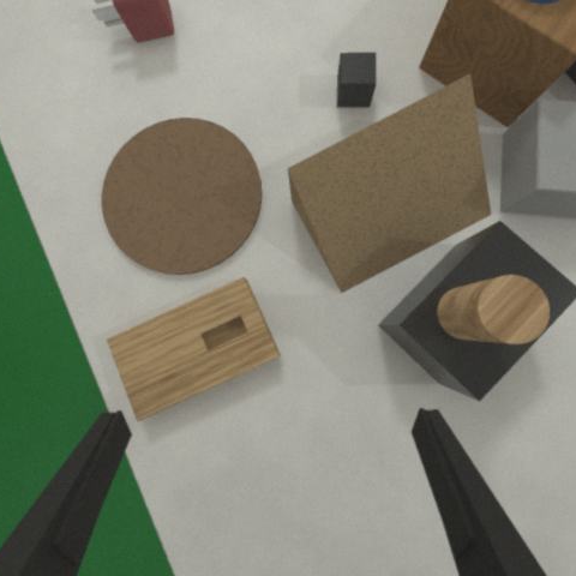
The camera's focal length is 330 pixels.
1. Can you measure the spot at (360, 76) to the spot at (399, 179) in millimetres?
69
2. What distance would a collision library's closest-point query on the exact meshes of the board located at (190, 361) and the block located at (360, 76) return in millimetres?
126
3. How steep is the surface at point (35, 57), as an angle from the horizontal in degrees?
0
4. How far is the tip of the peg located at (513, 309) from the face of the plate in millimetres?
36
